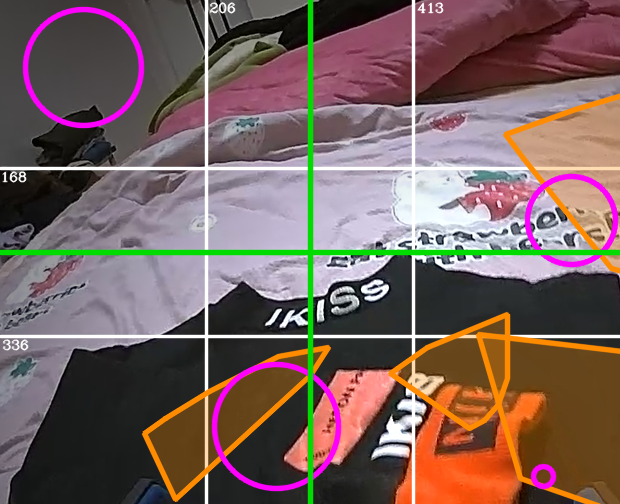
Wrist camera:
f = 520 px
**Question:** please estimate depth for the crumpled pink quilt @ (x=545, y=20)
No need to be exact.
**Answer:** 83 centimeters

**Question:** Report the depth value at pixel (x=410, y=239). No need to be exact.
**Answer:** 43 centimeters

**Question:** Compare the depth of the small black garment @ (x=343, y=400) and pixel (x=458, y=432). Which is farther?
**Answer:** the small black garment @ (x=343, y=400)

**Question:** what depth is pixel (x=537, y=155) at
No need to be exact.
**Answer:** 50 centimeters

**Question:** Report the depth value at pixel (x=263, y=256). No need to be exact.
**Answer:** 49 centimeters

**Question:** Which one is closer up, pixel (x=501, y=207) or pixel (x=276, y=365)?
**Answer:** pixel (x=276, y=365)

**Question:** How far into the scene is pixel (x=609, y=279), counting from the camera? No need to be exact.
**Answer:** 27 centimeters

